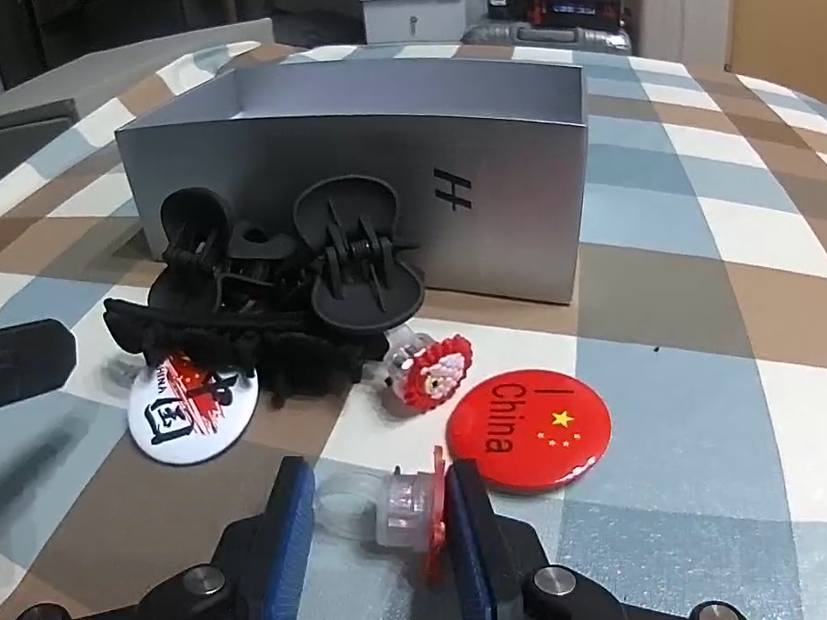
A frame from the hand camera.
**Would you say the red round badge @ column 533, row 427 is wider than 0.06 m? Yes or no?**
no

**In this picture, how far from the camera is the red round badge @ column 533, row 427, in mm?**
136

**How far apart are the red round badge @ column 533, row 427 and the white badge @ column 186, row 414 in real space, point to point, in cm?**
9.5

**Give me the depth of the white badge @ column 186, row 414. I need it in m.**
0.149

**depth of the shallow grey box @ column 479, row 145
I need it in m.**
0.156

